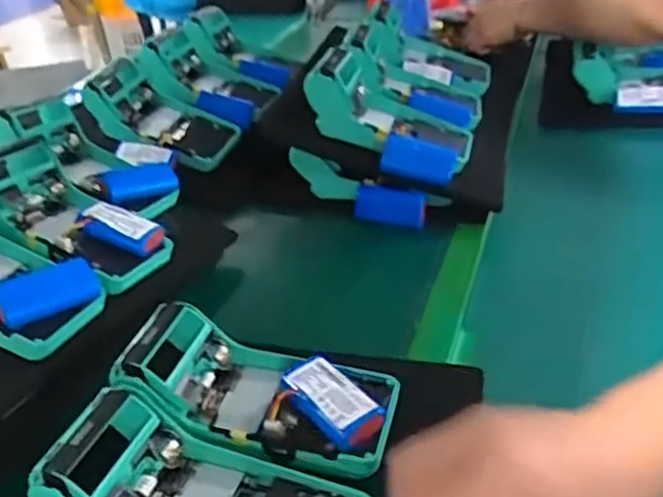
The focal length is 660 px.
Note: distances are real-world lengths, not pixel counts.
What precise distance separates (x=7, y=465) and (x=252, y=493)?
206 millimetres

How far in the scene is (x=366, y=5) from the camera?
1.399 metres

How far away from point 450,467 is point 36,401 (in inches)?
13.51

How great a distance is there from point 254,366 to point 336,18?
1.039 meters

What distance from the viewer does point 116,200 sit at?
22.60 inches

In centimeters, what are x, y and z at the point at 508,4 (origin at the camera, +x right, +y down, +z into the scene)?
(26.8, -37.0, 100.1)

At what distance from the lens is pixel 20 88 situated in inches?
77.08

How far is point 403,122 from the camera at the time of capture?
692 mm

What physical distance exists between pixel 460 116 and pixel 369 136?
0.414 feet

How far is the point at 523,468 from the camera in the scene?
0.886ft

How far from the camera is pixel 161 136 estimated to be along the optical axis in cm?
73.1

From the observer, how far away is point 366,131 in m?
0.637

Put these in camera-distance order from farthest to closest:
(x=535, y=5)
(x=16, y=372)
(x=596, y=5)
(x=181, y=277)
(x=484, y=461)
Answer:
(x=535, y=5), (x=596, y=5), (x=181, y=277), (x=16, y=372), (x=484, y=461)

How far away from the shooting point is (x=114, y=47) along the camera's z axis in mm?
2370

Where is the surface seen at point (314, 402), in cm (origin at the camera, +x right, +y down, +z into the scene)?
(-1.0, 9.3, 39.7)

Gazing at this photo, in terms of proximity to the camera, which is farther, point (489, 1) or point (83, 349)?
point (489, 1)

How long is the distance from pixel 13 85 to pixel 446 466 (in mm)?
2044

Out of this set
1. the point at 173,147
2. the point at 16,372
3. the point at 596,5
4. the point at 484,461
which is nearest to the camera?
the point at 484,461

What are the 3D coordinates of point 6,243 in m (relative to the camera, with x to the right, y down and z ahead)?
(-0.253, -0.004, 0.507)

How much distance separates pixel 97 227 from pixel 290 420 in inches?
9.02

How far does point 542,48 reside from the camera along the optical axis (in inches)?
42.43

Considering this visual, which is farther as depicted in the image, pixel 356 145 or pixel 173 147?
pixel 173 147
